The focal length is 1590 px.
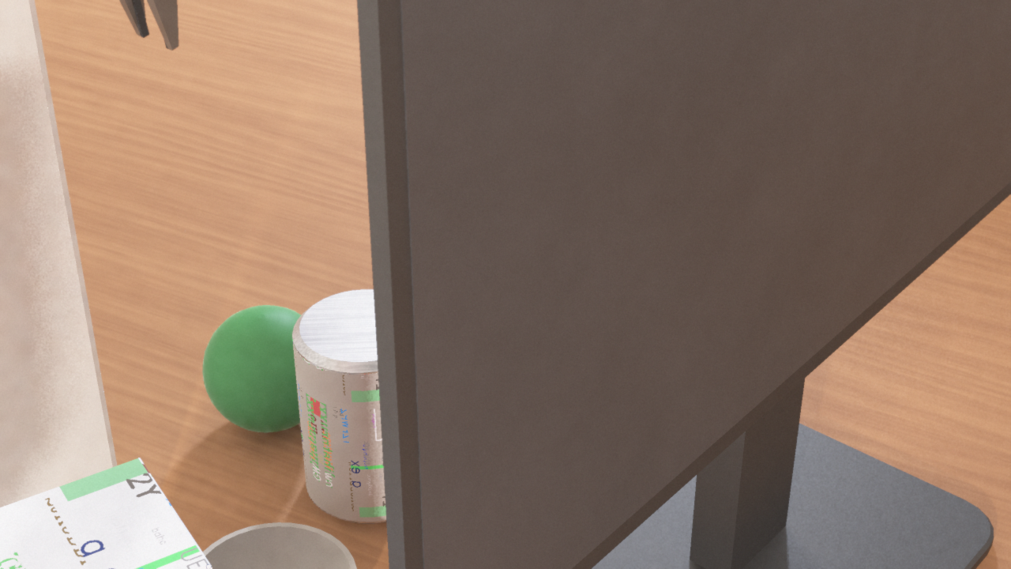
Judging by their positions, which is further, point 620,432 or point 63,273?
point 63,273

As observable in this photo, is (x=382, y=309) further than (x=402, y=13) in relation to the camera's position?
Yes

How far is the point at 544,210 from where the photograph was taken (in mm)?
536

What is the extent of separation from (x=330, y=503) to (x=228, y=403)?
8.8 centimetres

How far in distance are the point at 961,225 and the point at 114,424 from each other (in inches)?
19.71

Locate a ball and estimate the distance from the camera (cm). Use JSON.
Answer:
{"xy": [254, 369], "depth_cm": 89.0}

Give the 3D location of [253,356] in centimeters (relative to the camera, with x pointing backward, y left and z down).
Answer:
(-89.1, 14.1, 4.0)

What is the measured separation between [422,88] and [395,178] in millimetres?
28

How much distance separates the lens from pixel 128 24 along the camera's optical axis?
1.41 m

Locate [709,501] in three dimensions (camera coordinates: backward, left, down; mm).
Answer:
(-804, -103, 109)

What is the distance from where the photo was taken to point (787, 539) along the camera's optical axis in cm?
84.6

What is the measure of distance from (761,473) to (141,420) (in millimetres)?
375

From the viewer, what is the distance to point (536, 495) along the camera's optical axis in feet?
1.98

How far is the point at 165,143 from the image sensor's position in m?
1.23

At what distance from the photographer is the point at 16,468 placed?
72.7cm

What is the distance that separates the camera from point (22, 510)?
1.917 ft

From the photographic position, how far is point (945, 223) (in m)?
0.85

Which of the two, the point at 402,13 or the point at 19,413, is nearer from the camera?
the point at 402,13
